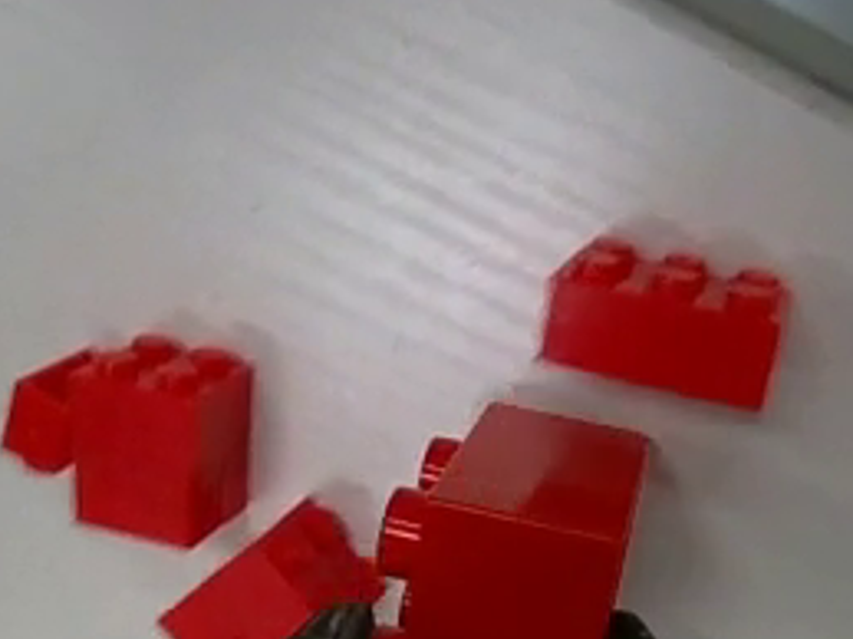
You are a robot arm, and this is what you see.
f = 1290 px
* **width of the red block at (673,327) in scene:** 15 millimetres
